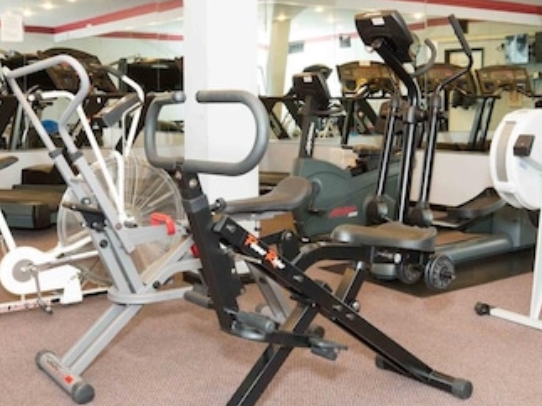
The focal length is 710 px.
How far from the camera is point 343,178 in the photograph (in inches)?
206

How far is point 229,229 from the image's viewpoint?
1984 mm

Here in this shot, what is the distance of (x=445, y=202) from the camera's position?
22.4ft

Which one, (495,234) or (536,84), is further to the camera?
(536,84)

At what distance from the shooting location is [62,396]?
2.65 m

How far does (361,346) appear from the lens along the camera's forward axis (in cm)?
311

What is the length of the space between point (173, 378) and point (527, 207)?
5.79 feet

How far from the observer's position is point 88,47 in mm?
8091

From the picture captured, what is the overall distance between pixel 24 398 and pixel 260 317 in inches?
44.1

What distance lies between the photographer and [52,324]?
11.5ft

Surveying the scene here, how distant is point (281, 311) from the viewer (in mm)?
3062

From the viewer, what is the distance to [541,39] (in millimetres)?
5956

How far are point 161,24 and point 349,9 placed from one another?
2.24 metres

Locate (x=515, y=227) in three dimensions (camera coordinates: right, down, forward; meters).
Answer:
(1.69, 0.17, 4.82)

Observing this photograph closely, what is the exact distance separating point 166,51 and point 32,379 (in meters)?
6.14

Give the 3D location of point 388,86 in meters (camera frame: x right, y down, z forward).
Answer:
(1.08, -1.07, 6.42)

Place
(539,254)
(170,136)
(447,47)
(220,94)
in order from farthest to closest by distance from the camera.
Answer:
(170,136), (447,47), (539,254), (220,94)

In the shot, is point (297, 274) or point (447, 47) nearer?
point (297, 274)

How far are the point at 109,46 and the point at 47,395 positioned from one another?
6.22 metres

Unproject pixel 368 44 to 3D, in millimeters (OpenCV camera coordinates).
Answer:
(557, -907, 4003)

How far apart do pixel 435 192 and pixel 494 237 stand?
7.46ft

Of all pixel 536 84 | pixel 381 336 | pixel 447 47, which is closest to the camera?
pixel 381 336

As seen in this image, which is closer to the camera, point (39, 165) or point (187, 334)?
point (187, 334)
